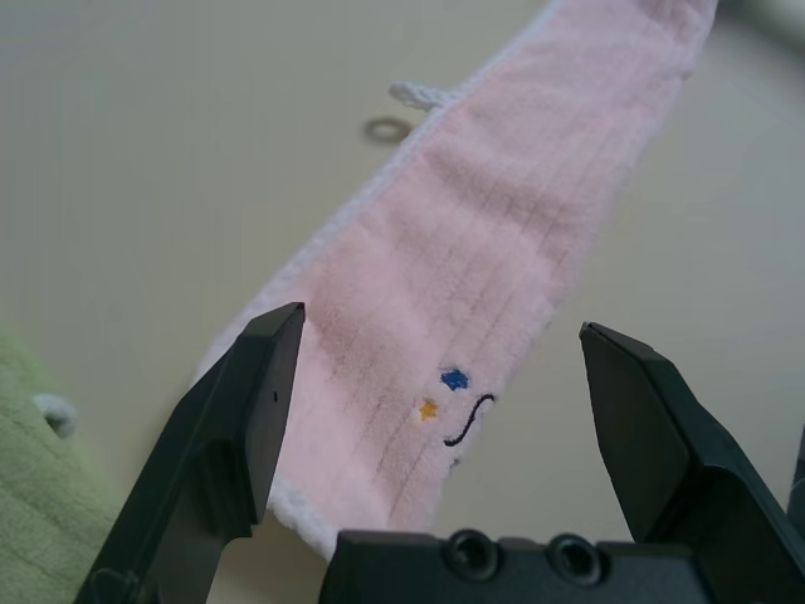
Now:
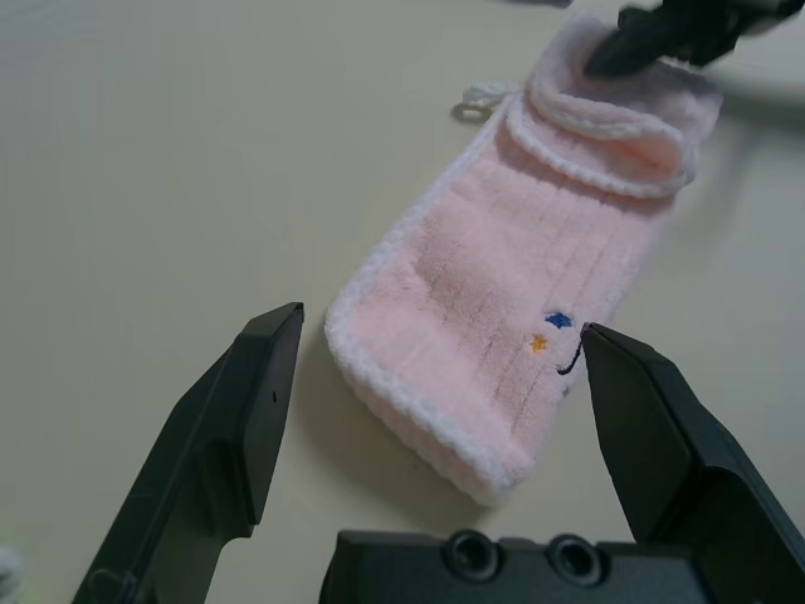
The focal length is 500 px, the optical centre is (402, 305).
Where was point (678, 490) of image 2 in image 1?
on the gripper
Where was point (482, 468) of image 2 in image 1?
hidden
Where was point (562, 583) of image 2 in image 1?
on the gripper
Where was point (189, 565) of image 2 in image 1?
on the gripper
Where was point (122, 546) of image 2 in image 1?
on the gripper
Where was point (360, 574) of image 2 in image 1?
on the gripper
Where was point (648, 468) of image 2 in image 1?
on the gripper
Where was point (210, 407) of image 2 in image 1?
on the gripper
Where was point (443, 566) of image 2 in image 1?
on the gripper
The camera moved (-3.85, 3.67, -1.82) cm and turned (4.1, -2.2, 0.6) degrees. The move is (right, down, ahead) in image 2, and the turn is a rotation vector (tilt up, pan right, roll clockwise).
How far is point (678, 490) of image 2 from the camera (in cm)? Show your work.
In image 1: it moves with the camera, so can't triangulate
Estimated depth ≈ 8.0 cm
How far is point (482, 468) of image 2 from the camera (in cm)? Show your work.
In image 1: hidden, so can't triangulate
Estimated depth ≈ 16.6 cm
